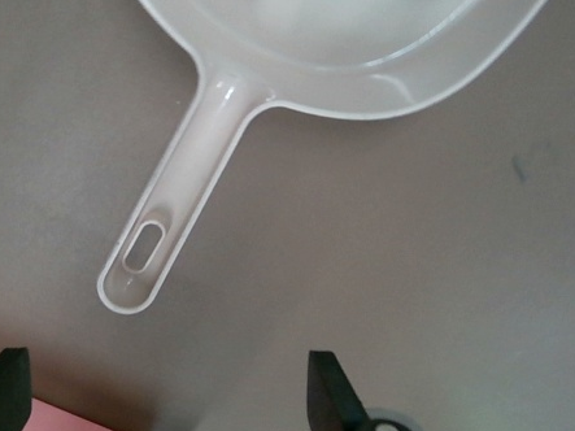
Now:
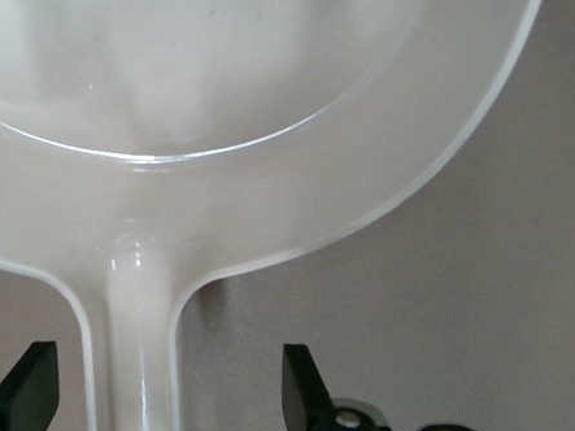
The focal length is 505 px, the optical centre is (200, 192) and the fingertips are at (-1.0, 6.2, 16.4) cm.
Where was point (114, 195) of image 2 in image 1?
[222, 43]
